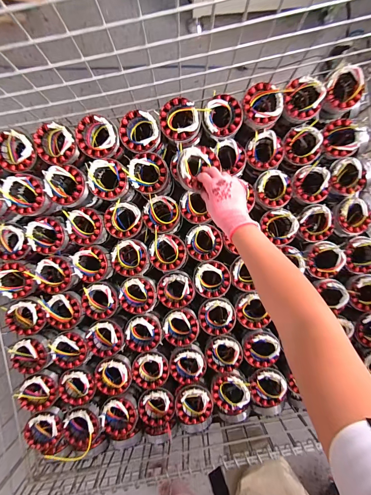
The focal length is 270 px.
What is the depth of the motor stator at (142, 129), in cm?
58.7
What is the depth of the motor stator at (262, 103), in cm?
58.6
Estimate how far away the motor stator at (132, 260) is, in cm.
63.1
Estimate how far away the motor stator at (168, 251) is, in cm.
64.1
